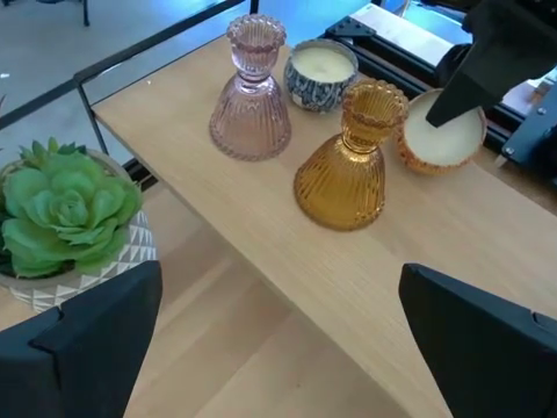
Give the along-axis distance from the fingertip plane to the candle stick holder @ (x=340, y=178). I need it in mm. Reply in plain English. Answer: Projected onto the approach axis, the distance from the fingertips to the candle stick holder @ (x=340, y=178) comes to 151 millimeters.
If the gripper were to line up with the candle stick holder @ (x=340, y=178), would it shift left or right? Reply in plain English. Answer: The side of the gripper that the candle stick holder @ (x=340, y=178) is on is the right.
